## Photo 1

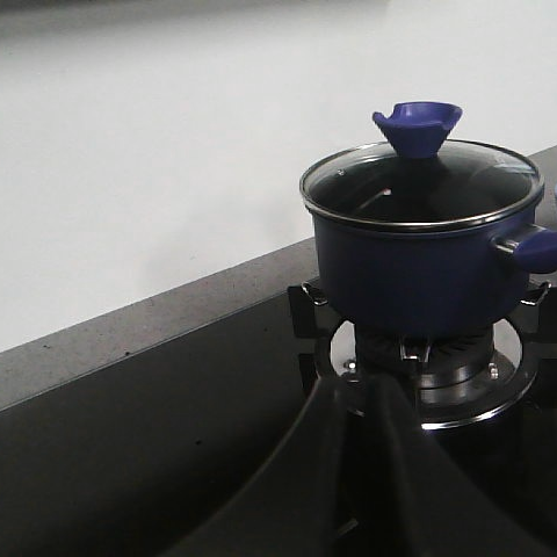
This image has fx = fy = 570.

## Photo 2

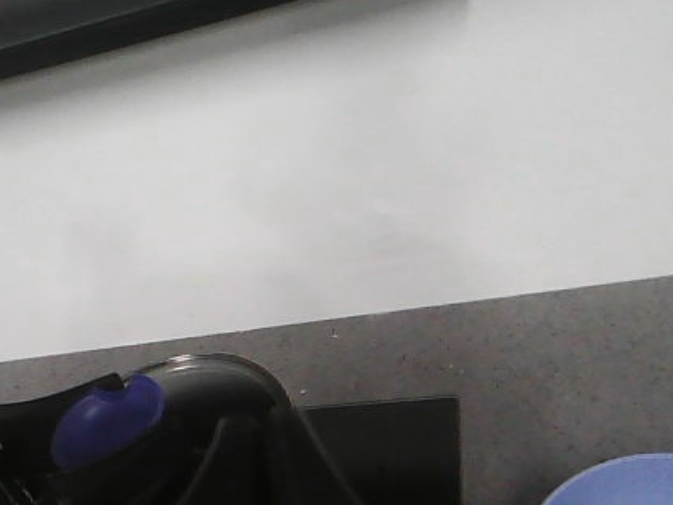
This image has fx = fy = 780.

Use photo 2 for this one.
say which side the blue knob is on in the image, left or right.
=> left
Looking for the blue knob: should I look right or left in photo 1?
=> right
